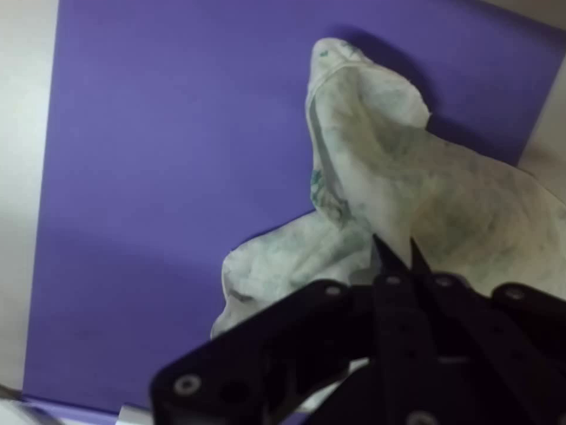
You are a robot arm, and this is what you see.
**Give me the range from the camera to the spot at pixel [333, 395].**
86 mm

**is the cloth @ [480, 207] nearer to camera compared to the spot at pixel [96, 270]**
yes

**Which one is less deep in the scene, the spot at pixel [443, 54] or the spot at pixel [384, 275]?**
the spot at pixel [384, 275]

